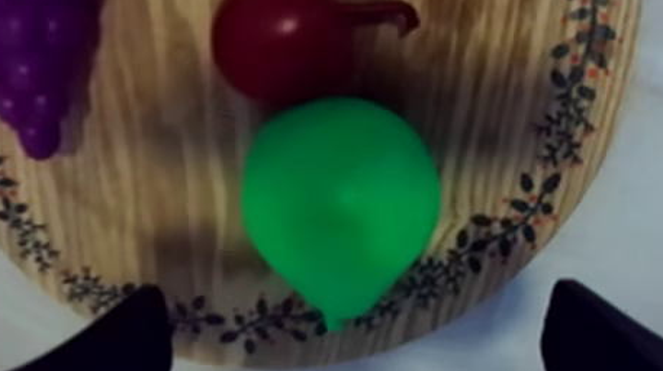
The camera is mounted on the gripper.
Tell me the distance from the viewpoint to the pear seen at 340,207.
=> 17.6 centimeters
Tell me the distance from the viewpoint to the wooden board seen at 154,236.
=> 24.4 centimeters
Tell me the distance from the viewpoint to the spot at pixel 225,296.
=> 24.7 centimeters
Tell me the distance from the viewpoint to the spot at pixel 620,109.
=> 20.5 centimeters
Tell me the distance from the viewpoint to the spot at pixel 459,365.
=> 25.8 centimeters
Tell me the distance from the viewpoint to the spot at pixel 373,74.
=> 22.2 centimeters
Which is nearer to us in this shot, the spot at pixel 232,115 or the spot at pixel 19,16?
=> The spot at pixel 19,16
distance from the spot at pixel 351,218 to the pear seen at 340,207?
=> 0.5 centimeters
